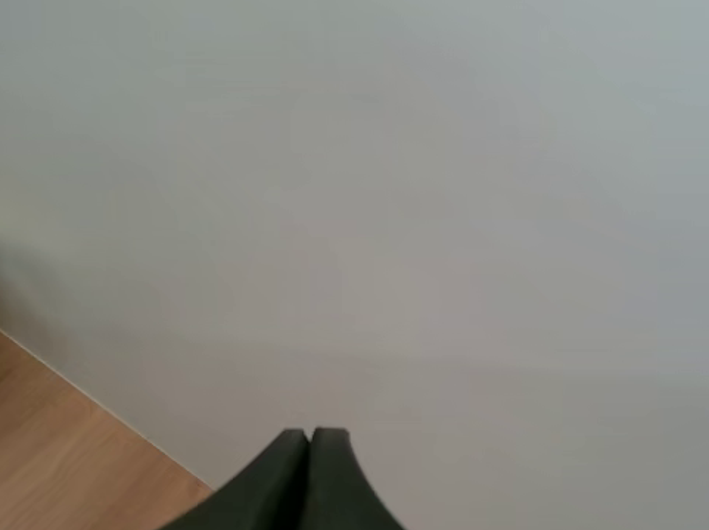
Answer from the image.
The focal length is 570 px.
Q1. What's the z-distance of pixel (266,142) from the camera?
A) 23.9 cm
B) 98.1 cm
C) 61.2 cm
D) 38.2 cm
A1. D)

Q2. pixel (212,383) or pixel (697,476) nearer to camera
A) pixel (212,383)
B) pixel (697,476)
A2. B)

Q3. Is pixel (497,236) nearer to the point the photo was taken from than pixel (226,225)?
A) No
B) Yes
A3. B)

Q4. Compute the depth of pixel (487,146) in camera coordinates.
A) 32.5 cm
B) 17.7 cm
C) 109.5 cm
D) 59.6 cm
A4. A)

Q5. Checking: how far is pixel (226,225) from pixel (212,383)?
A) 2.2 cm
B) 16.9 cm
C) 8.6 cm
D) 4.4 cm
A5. B)

